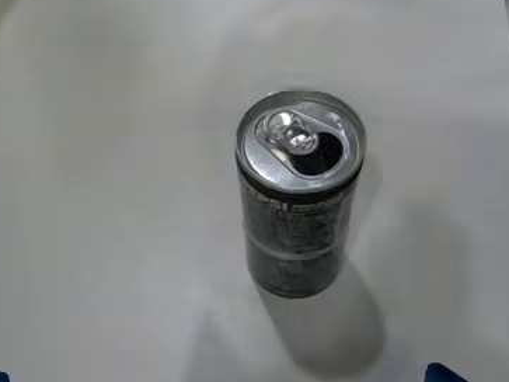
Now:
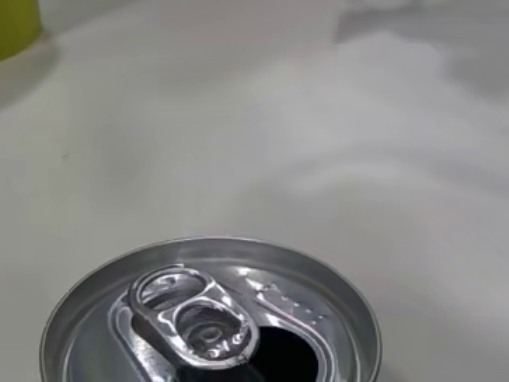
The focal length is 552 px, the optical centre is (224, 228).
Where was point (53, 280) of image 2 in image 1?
[117, 135]
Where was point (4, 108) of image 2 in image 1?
[8, 12]
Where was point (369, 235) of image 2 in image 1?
[313, 59]
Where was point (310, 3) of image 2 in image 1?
out of view
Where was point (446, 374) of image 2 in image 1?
[371, 136]
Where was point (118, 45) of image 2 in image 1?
out of view
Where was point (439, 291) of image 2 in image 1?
[362, 87]
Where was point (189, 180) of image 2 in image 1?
[180, 44]
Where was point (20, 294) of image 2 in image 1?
[100, 148]
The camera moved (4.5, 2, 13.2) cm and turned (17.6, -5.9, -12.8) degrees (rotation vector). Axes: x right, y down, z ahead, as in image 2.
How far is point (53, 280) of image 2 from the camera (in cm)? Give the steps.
Same point in image 1: (117, 135)
Lens distortion: small
With the camera's turn undone = (117, 135) rotated by (-17.6, 5.9, 12.8) degrees = (180, 290)
Parallax in x = 180 - 53 = 127 px
Pixels from centre = 180 - 224 = -44 px
Depth = (focal length * move right - pixels from centre * move ahead) / parallax = (552 * 4.5 - (-44) * 13.2) / 127 = (2484 - (-580.8)) / 127 = 3064.8 / 127 = 24.1 cm
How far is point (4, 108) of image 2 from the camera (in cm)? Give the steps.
Same point in image 1: (8, 12)
Lens distortion: small
With the camera's turn undone = (8, 12) rotated by (-17.6, 5.9, 12.8) degrees = (114, 163)
Parallax in x = 114 - 4 = 110 px
Pixels from centre = 114 - 224 = -110 px
Depth = (focal length * move right - pixels from centre * move ahead) / parallax = (552 * 4.5 - (-110) * 13.2) / 110 = (2484 - (-1452)) / 110 = 3936 / 110 = 35.8 cm
